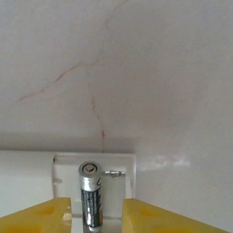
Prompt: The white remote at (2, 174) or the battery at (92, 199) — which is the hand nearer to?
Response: The battery

